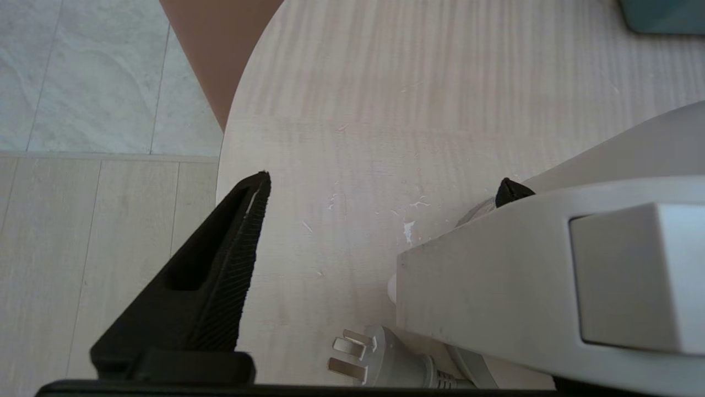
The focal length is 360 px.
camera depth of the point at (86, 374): 87.2 cm
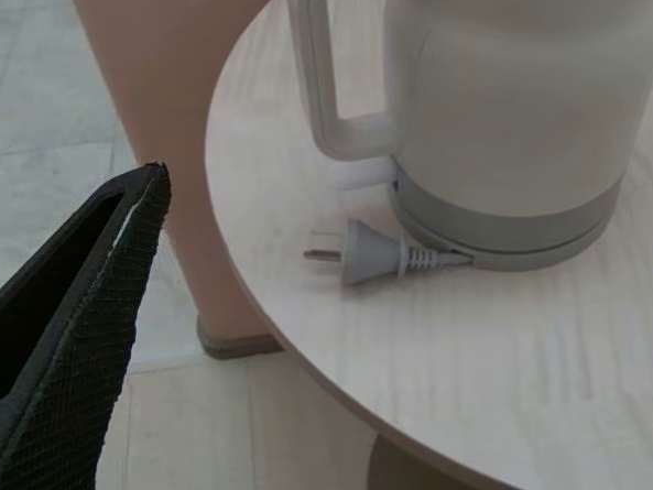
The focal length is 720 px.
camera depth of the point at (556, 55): 30.1 cm
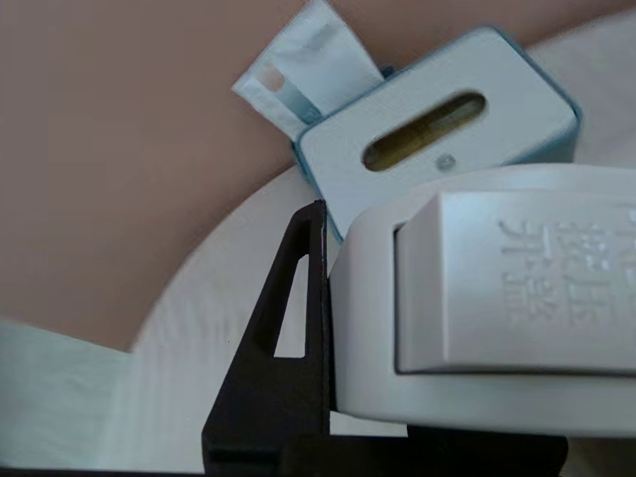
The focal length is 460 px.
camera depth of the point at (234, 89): 38.5 cm
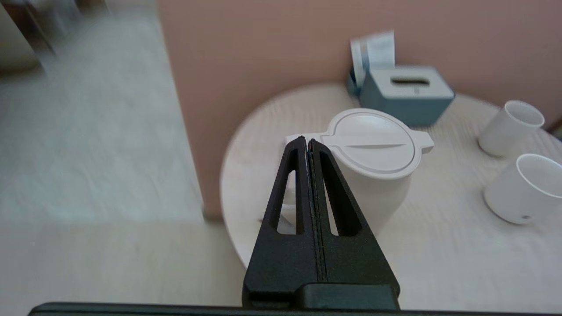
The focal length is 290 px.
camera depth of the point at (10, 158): 147.3 cm
